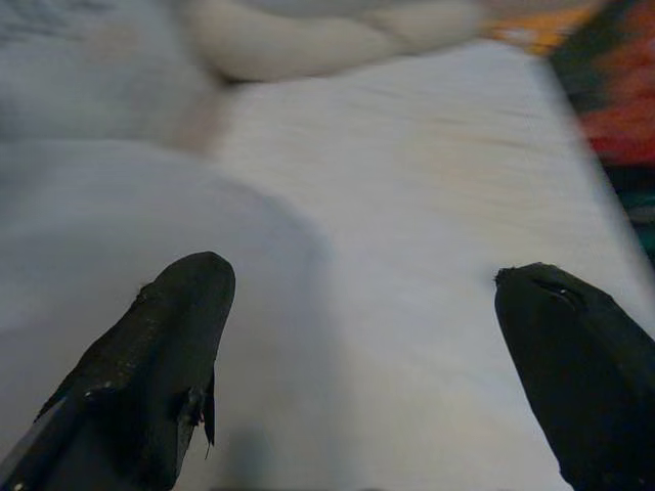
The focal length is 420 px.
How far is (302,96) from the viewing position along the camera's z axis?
89.3cm

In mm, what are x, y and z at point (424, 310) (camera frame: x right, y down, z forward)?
(85, 58, 383)

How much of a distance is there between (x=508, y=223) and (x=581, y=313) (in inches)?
17.33

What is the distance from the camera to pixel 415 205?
527mm

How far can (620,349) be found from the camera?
0.216 feet

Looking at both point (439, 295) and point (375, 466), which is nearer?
point (375, 466)

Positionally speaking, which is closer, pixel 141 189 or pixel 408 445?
pixel 141 189

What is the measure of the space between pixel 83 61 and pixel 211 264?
0.48m

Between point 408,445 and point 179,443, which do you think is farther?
point 408,445

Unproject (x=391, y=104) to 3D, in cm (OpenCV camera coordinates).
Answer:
(11.9, -27.8, 82.5)

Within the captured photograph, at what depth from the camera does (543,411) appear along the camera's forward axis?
0.271ft

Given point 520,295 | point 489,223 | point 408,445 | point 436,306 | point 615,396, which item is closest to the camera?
point 615,396

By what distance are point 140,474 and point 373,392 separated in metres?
0.27

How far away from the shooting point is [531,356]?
8.7 centimetres

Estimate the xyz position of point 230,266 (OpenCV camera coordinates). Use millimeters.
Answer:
(-25, 5, 104)

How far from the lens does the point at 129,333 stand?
6.6 cm

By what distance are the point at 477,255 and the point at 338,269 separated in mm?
146

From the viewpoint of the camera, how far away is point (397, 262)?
441mm

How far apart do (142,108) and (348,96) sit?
0.45 m

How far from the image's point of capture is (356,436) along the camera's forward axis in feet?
0.96

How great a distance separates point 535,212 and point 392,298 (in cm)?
22.6

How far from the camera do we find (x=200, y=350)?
0.08 meters

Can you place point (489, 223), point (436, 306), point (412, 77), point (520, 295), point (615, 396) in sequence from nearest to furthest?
point (615, 396), point (520, 295), point (436, 306), point (489, 223), point (412, 77)
